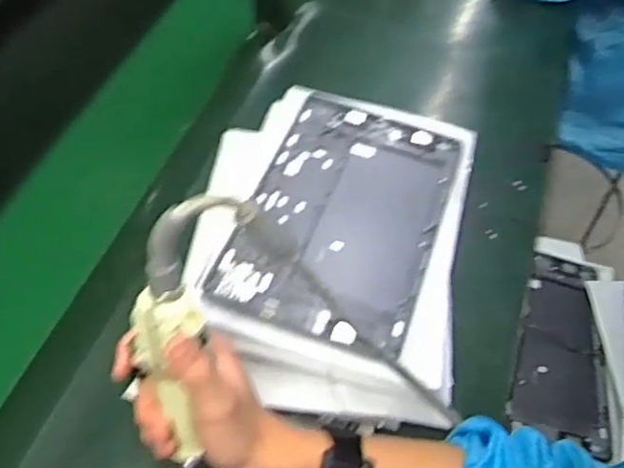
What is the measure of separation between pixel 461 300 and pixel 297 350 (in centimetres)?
15.3

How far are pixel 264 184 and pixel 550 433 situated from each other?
41.3 centimetres

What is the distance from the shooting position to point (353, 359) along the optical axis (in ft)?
1.619

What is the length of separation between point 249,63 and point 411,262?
0.359 m

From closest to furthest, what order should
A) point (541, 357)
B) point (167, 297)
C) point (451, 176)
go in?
point (167, 297)
point (451, 176)
point (541, 357)

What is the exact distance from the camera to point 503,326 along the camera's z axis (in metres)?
0.553

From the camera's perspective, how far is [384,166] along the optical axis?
596 millimetres

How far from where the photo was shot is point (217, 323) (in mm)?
494

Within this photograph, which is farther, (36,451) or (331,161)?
(331,161)

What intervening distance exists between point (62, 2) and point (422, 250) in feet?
2.100

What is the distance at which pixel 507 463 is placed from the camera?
41.4 centimetres

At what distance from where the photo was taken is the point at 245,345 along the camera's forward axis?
49.2cm

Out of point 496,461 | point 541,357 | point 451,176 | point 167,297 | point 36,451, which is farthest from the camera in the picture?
point 541,357

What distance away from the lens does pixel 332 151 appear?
0.603 meters

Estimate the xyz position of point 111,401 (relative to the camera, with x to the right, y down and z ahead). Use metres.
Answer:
(-0.157, 0.131, 0.498)

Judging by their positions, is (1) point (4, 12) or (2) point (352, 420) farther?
(1) point (4, 12)

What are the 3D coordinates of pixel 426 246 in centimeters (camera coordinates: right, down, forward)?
(10.1, 1.1, 54.2)

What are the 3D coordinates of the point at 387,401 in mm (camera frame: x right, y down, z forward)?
(59, 132, 489)

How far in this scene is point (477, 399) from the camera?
0.513m

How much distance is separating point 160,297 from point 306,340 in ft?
0.555

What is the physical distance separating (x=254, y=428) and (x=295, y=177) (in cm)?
25.7

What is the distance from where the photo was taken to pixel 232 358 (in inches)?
16.52

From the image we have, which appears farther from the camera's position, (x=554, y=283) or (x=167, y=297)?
(x=554, y=283)
